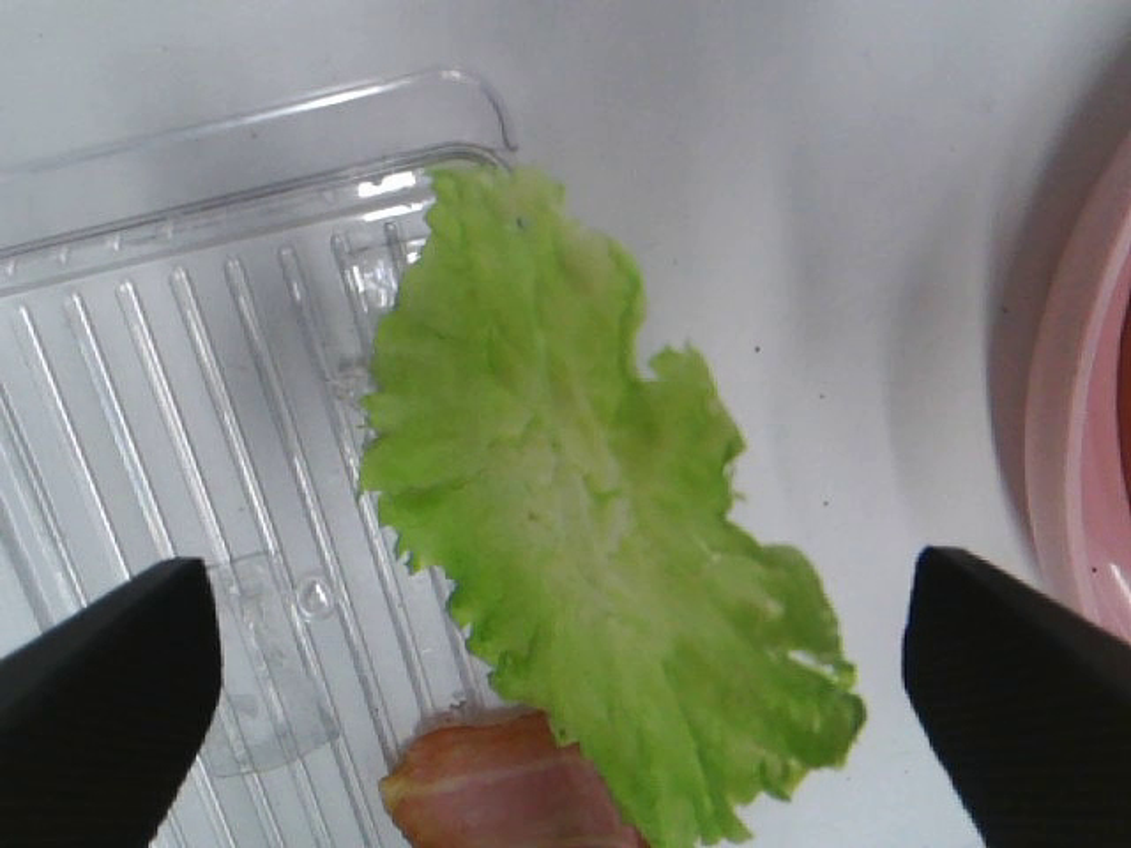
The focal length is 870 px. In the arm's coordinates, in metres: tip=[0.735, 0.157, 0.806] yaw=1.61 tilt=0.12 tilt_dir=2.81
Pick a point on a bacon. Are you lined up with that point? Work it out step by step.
Bacon: pixel (472, 785)
Going straight down, the gripper lands at: (551, 531)
Offset right in the picture ≈ -0.015 m
Offset up in the picture ≈ -0.079 m
Picture right, in the arm's axes = (cos(yaw), sin(yaw)) = (cos(1.61), sin(1.61)) = (-0.039, 0.999)
Picture up, in the arm's axes = (-sin(yaw), cos(yaw)) = (-0.999, -0.039)
Move = offset right × picture right + offset up × picture up = -0.015 × (-0.039, 0.999) + (-0.079) × (-0.999, -0.039) = (0.080, -0.012) m
New position = tip + move = (0.735, 0.157) + (0.080, -0.012) = (0.815, 0.145) m
Distance to move = √(0.080² + (-0.012)²) = 0.081 m
Lined up (within 0.02 m)? 0.081 ≥ 0.02, so no
